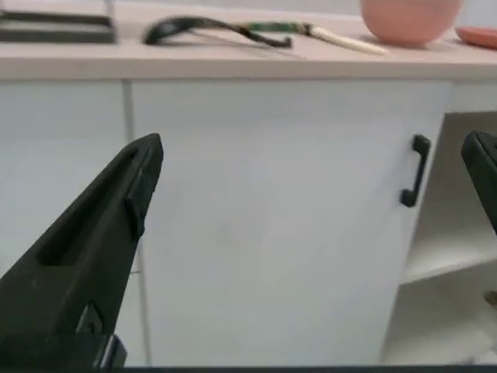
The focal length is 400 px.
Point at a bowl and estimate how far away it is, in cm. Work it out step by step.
Location: (408, 17)
Opposite edges: (362, 14), (452, 22)
Apparent size = sqrt((452 - 362)**2 + (22 - 14)**2) = 90 px
Actual size ~ 12.5 cm
Distance = focal length * actual size / apparent size = 400 * 12.5 / 90 = 55.6 cm
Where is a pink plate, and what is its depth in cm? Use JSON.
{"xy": [492, 38], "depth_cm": 64.8}
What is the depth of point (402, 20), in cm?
53.5
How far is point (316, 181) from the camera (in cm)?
48.2
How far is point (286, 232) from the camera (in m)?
0.50
